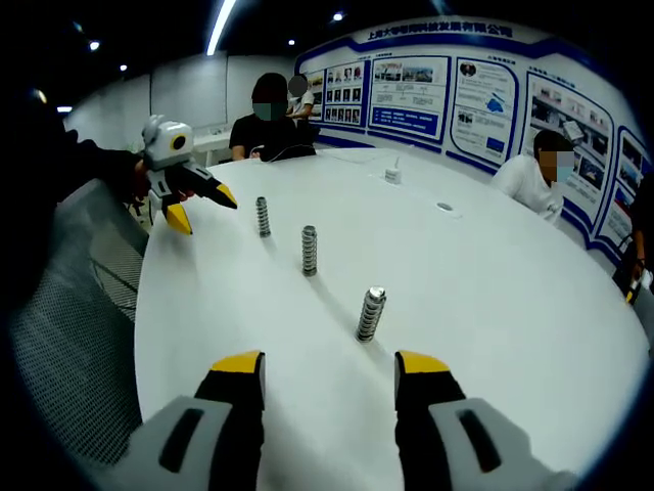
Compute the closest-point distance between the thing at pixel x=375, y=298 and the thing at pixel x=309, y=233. 9 cm
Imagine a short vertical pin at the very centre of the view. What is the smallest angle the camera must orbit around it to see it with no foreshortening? 34°
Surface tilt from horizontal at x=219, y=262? 0°
